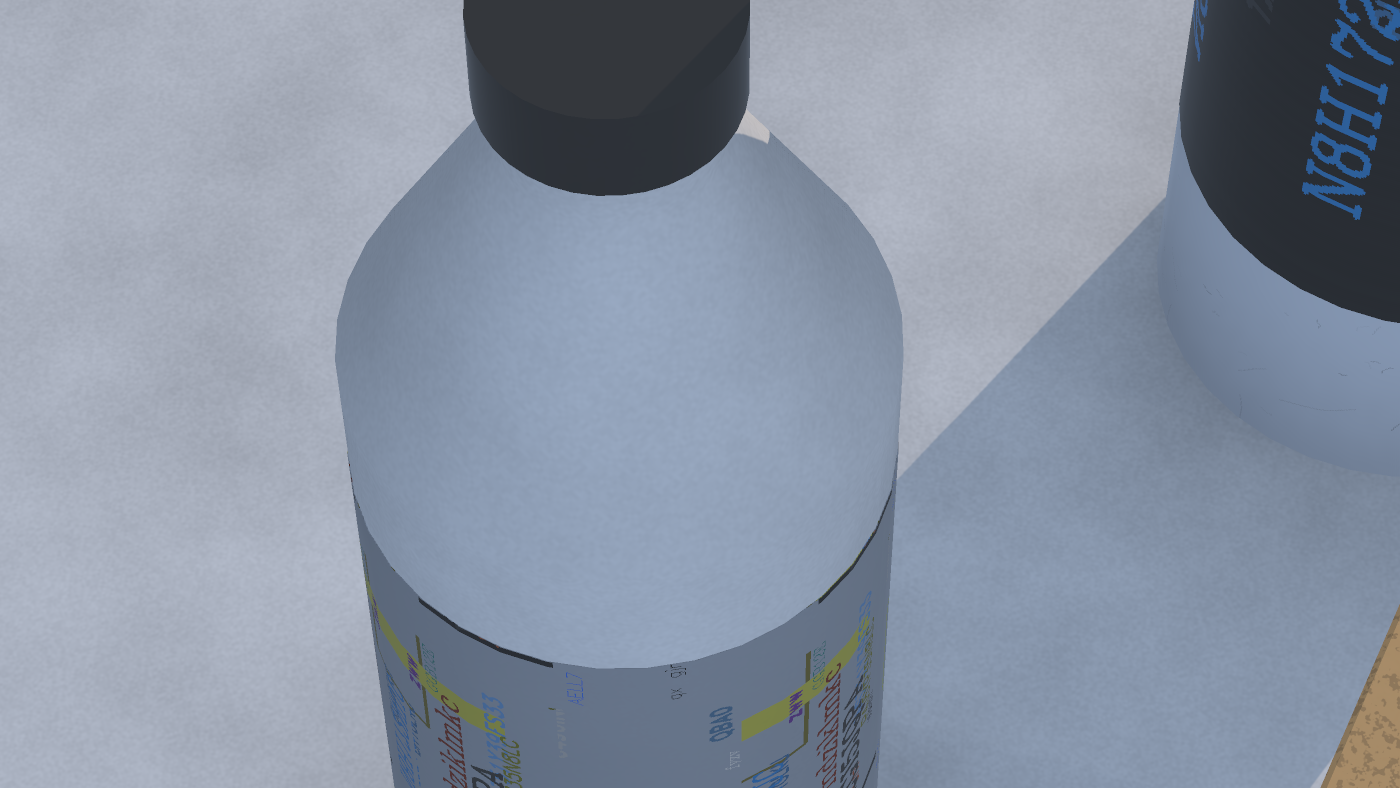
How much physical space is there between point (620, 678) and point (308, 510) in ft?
0.53

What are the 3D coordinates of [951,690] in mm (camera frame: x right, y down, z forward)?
(38, 44, 604)

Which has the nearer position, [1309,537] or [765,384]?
[765,384]

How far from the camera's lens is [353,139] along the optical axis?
0.66 meters

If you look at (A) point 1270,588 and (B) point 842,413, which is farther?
(A) point 1270,588

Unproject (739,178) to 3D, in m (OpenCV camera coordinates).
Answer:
(0.004, -0.023, 0.440)

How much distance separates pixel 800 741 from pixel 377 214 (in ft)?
0.60

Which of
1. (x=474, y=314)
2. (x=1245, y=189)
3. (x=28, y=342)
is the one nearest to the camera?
(x=474, y=314)

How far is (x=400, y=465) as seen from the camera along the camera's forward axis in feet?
1.50

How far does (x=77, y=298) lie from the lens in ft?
2.12

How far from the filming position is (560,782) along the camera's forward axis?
494 mm

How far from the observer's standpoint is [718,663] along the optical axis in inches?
18.61

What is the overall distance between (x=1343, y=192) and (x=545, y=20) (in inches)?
7.35

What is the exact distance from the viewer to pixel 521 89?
1.365 ft

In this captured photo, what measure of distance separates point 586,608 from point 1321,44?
15.4 centimetres

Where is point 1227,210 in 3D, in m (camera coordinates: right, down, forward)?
(0.078, -0.027, 0.599)

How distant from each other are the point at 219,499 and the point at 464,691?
147mm

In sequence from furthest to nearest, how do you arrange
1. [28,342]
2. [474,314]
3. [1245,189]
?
[28,342] > [1245,189] > [474,314]

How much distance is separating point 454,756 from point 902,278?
0.556ft

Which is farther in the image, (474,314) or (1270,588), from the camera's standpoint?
(1270,588)

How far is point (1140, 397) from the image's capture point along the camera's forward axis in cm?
63.4

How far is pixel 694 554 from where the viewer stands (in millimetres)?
453

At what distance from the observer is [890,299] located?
47.2 cm
